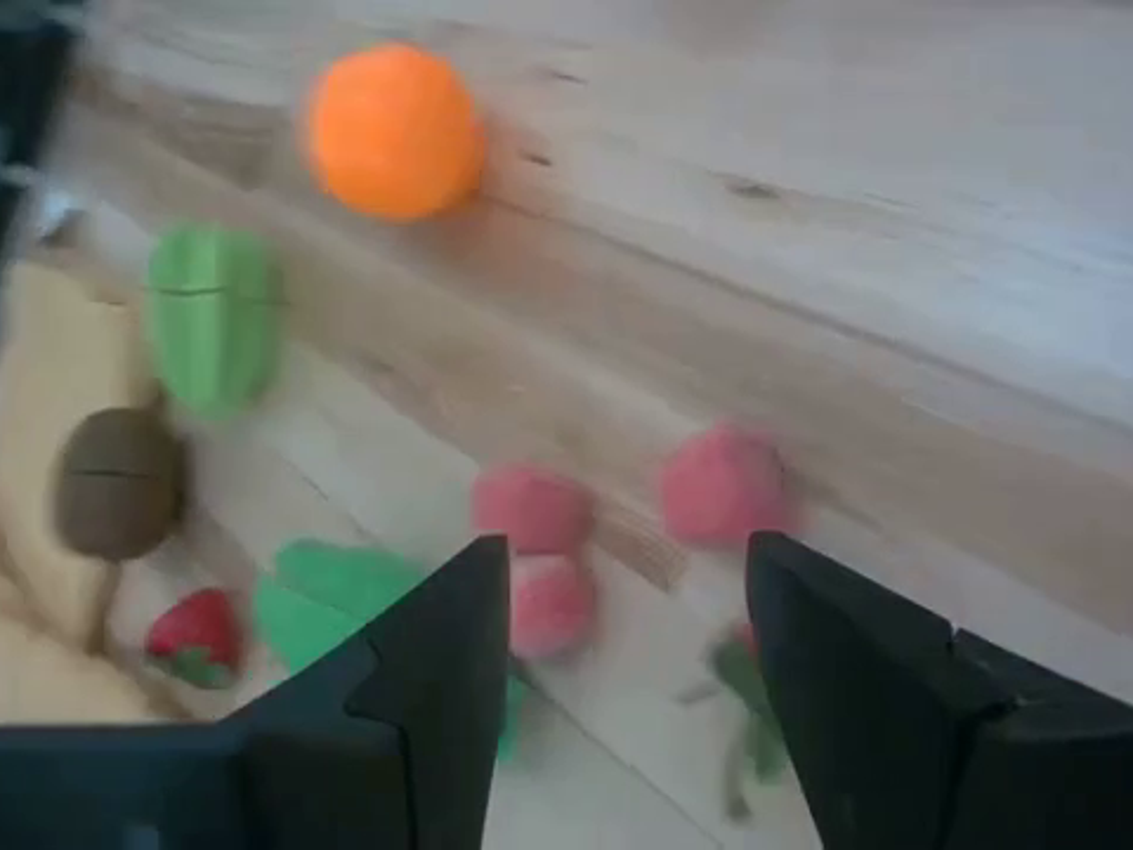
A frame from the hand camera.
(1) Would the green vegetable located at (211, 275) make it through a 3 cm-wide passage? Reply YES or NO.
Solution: NO
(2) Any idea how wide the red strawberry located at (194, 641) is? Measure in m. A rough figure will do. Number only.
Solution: 0.03
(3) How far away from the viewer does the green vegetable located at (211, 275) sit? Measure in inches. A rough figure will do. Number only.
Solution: 12
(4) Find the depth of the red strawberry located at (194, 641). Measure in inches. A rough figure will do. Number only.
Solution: 11
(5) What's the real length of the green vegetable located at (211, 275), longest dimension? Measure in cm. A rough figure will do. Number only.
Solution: 7
